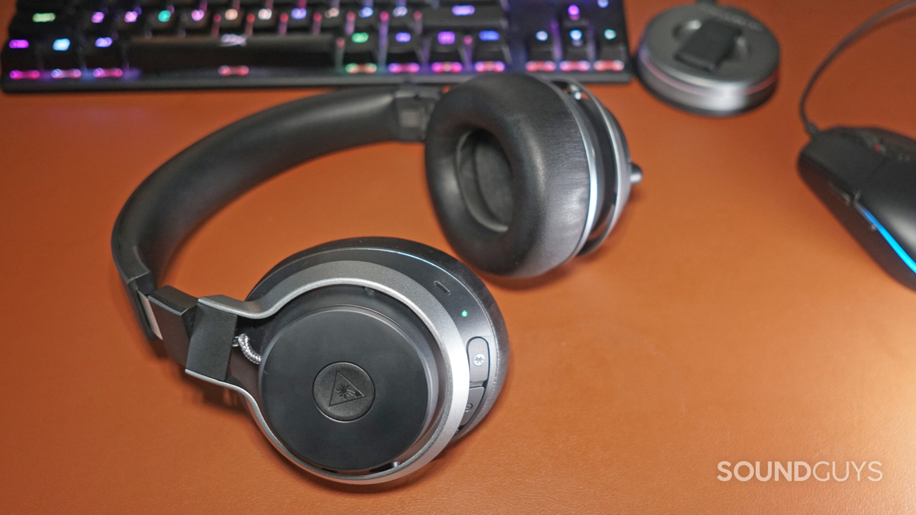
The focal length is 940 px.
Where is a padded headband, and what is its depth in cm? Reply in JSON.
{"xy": [249, 168], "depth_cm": 47.4}
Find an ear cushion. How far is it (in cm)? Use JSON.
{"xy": [512, 173], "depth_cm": 41.5}
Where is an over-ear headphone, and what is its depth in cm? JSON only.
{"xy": [379, 298], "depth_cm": 36.4}
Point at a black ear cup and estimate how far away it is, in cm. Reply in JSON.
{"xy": [374, 356], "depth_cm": 35.2}
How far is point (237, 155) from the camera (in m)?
0.465
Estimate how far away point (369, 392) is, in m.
0.352
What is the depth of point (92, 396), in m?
0.419
